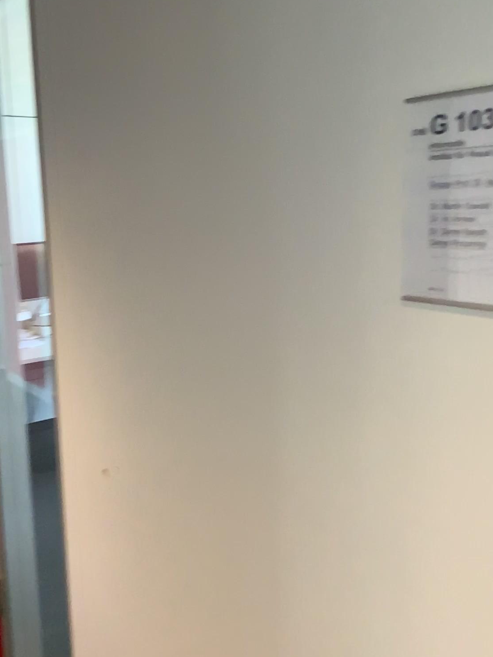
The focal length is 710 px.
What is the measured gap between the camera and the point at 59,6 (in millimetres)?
1327

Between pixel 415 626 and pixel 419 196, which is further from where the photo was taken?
pixel 415 626

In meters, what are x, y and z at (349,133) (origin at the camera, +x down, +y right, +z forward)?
(-0.22, 0.12, 0.81)

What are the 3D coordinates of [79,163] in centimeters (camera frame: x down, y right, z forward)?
(-32, -32, 135)

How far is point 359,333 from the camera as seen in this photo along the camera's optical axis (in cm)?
84

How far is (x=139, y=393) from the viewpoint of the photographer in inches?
50.5

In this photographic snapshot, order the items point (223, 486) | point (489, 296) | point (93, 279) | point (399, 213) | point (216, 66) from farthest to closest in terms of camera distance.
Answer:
point (93, 279)
point (223, 486)
point (216, 66)
point (399, 213)
point (489, 296)

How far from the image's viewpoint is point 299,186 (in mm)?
886

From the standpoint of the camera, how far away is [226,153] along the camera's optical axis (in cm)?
99

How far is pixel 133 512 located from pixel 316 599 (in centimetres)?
51

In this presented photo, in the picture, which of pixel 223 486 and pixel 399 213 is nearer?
pixel 399 213

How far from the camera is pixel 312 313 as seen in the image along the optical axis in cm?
90

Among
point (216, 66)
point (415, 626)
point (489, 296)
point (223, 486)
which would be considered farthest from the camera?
point (223, 486)

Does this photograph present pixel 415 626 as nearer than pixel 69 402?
Yes

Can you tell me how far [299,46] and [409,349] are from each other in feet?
1.28

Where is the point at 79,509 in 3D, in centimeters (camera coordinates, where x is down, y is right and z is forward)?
(40, -37, 158)

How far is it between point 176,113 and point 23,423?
4.13 feet

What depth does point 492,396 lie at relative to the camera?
0.71 m

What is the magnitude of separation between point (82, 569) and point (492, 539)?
1097 millimetres

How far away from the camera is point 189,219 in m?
1.09

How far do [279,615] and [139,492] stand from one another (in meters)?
0.40

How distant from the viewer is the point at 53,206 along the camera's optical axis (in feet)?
4.81

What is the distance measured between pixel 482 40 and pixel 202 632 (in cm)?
101
